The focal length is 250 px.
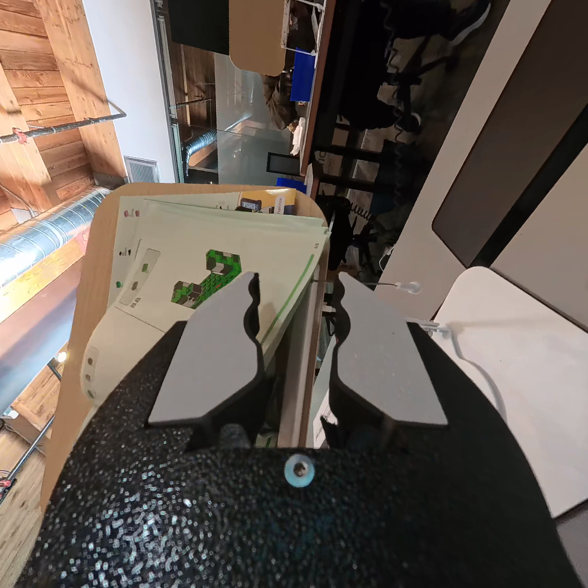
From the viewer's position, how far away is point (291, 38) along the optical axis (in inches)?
45.22

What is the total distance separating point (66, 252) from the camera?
2446mm

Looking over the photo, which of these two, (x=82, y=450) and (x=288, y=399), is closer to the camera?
(x=82, y=450)

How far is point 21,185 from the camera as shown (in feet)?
7.556

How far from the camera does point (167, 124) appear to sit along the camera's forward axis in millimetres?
3119

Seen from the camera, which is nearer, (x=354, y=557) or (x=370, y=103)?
(x=354, y=557)

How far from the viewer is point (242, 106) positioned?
3019mm

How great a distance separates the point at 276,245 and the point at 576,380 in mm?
202

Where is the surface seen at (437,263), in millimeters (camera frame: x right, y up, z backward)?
(169, 35, -296)

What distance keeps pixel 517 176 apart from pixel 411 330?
8.54 inches

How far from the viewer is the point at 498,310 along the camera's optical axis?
0.205 m

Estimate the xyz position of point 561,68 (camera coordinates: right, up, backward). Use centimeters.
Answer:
(19.6, 16.5, -18.4)

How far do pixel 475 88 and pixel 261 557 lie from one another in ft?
1.319

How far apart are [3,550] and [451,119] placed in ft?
18.577

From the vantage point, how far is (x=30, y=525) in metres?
3.045

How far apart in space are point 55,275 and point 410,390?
3180 millimetres

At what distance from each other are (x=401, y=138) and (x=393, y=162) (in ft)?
2.238

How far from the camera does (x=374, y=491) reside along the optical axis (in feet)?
0.153

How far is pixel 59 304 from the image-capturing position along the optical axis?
232.2 cm

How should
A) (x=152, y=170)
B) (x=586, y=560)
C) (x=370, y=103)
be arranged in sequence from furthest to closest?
(x=152, y=170)
(x=370, y=103)
(x=586, y=560)

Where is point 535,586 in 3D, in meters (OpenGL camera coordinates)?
(0.035, -0.043, -0.037)

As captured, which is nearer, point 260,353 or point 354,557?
point 354,557

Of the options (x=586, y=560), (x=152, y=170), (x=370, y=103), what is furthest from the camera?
(x=152, y=170)
